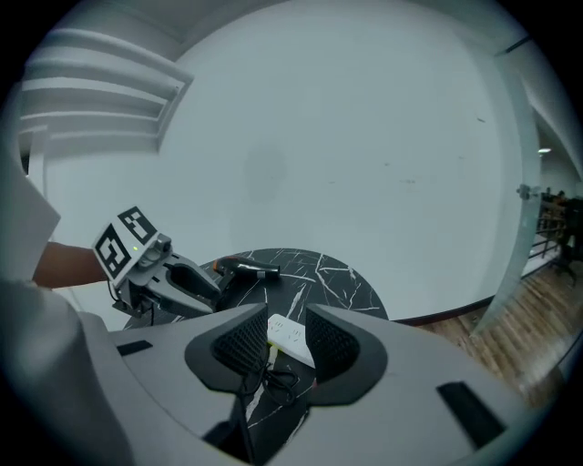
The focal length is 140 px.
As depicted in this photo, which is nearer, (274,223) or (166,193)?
(274,223)

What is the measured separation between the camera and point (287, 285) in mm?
398

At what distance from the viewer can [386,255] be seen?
604mm

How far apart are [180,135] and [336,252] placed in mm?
1262

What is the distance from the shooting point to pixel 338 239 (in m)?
0.640

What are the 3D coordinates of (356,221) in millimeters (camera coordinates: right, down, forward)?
(311, -67, 598)

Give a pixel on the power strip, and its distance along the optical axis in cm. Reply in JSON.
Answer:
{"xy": [291, 339], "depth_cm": 19.8}

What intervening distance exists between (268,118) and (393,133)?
0.587 metres

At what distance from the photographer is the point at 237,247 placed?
2.586ft

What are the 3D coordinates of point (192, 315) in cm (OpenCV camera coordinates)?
(-13.1, 10.7, 14.8)

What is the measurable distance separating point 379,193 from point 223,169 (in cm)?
80.3

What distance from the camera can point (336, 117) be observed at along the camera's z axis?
48.3cm

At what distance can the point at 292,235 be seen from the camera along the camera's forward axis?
68.6cm

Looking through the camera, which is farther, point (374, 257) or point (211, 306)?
point (374, 257)

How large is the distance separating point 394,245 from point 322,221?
0.388 meters

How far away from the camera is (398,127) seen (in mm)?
423

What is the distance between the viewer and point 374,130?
0.459 metres
